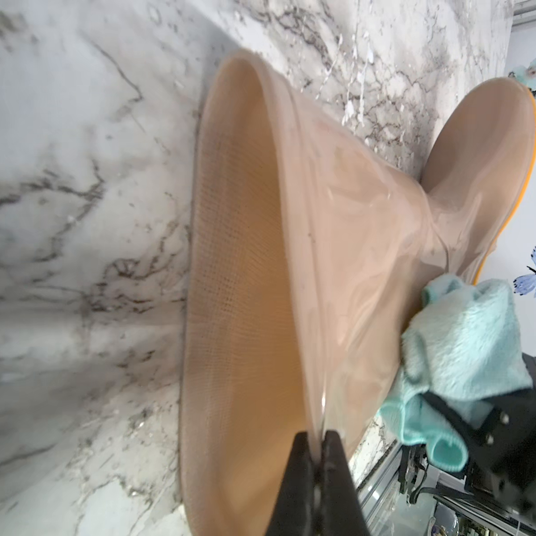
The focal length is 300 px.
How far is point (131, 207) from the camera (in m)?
0.09
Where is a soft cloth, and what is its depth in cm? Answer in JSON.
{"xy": [461, 337], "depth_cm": 19.7}
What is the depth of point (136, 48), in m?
0.09
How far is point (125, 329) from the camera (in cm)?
9.5
